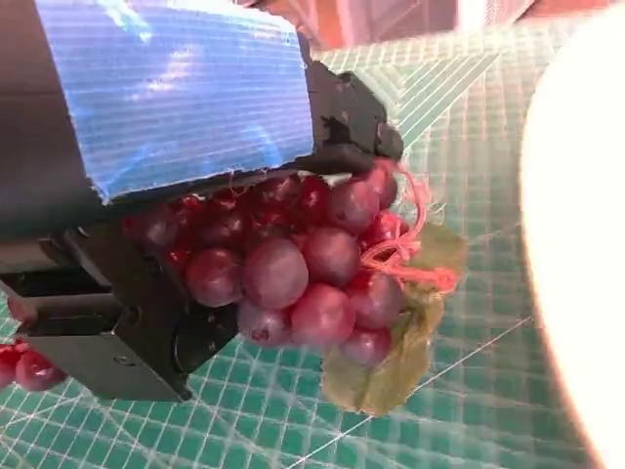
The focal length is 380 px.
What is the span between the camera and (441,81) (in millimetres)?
243

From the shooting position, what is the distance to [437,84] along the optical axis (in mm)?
242

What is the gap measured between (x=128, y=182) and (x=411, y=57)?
26.7 cm

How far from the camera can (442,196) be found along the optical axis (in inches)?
7.13

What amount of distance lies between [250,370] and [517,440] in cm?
9.3

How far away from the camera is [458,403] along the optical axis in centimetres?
12.2

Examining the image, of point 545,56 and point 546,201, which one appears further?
point 545,56

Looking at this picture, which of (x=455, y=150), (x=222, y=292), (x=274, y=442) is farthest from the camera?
(x=455, y=150)

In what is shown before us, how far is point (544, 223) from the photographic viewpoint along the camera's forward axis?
88 millimetres

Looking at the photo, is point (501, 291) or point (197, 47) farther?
point (501, 291)

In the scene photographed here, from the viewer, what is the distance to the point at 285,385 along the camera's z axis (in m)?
0.142

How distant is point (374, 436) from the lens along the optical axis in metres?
0.123

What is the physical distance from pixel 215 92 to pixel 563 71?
0.409 ft

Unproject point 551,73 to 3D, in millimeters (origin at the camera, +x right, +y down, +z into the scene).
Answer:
(79, -54, 125)

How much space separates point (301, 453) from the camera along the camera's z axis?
0.411 ft

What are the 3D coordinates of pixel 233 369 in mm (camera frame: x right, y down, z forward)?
(-31, 53, 152)

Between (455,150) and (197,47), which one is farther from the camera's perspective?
(455,150)

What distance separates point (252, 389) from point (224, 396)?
12 millimetres

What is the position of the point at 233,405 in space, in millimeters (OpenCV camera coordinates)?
(-29, 63, 143)

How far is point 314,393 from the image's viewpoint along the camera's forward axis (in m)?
0.137

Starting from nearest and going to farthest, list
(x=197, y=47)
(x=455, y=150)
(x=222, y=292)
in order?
1. (x=197, y=47)
2. (x=222, y=292)
3. (x=455, y=150)

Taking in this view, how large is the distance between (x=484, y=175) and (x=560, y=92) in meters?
0.062

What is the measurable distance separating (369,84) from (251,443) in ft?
0.744
